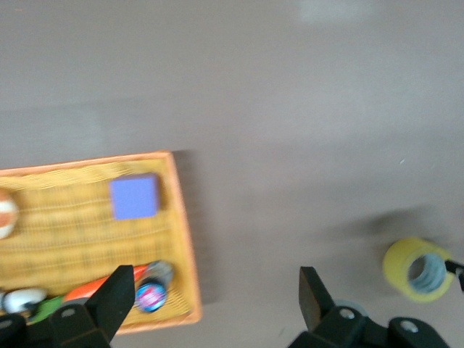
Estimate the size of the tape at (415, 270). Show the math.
Real size: about 10.7 cm
Edge pixels: (405, 294), (431, 243)
Size in pixels = sqrt((431 - 405)^2 + (294 - 243)^2) = 57 px
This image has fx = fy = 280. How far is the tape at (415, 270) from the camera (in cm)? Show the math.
Distance from the camera = focal length * real size / size in pixels = 280 * 10.7 / 57 = 52.6 cm
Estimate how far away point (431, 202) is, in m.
0.553
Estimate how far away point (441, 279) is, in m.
0.524
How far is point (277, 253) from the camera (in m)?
0.529
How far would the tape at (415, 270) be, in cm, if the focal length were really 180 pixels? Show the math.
Distance from the camera = focal length * real size / size in pixels = 180 * 10.7 / 57 = 33.8 cm
